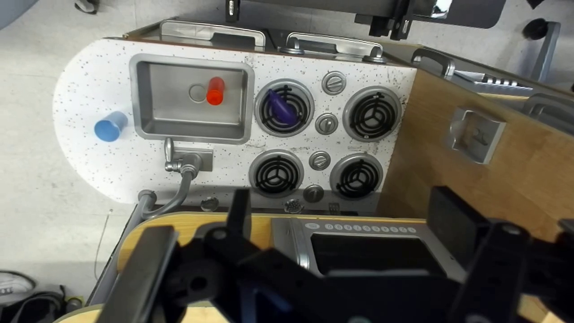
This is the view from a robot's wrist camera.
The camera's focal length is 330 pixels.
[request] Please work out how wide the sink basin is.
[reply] about 17.6 centimetres
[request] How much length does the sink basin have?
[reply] about 24.7 centimetres
